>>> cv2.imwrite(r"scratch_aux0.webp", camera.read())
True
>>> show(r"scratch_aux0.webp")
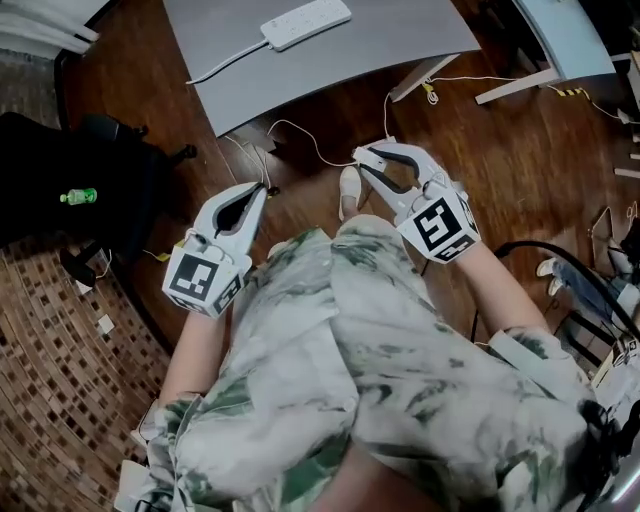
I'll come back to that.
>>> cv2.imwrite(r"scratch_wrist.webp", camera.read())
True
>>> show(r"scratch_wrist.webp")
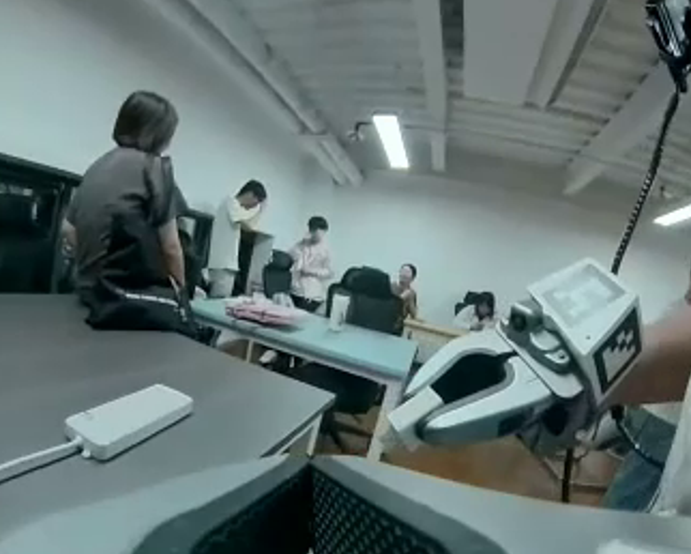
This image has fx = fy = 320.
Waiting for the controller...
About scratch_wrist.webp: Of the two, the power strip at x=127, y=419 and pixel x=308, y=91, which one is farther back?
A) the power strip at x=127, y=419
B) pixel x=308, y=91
B
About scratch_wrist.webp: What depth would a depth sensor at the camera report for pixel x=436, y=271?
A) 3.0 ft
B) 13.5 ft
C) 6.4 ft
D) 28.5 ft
B
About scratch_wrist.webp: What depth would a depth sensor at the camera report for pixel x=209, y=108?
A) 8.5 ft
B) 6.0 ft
A
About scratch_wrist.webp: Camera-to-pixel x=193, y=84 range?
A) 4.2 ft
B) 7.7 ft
B
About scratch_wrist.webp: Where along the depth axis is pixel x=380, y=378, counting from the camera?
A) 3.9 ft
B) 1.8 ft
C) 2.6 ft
A
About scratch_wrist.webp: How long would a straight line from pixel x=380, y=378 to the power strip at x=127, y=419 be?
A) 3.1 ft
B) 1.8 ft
A
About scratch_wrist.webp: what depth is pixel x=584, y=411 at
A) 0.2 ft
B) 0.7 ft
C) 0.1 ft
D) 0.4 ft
B
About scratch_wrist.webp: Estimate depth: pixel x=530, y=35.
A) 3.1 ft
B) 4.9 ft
B
